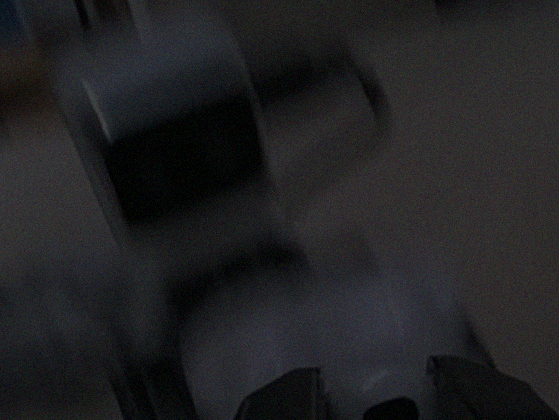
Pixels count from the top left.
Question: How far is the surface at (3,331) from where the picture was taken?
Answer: I'd say 27.8 centimeters.

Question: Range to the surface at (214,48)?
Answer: About 21.4 centimeters.

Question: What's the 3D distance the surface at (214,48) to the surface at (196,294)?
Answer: They're about 6.7 centimeters apart.

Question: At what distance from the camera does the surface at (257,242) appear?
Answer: Approximately 23.9 centimeters.

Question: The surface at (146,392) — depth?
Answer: 25.1 centimeters, roughly.

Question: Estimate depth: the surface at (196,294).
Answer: About 23.9 centimeters from the camera.

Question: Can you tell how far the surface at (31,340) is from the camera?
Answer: Looks like 27.3 centimeters.

